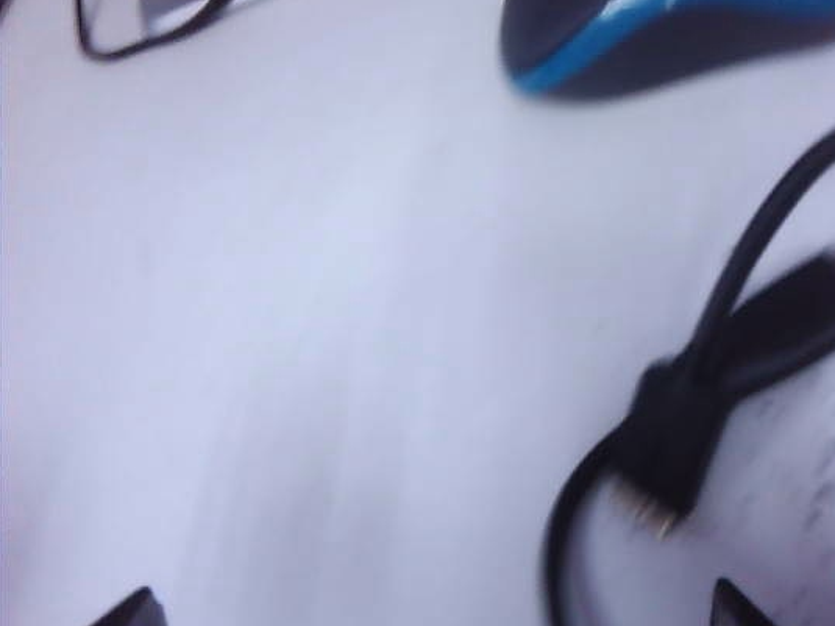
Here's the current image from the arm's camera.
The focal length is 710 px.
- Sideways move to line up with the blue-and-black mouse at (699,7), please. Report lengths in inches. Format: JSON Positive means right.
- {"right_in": 1.8}
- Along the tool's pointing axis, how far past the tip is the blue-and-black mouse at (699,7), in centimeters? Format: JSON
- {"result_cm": 9.7}
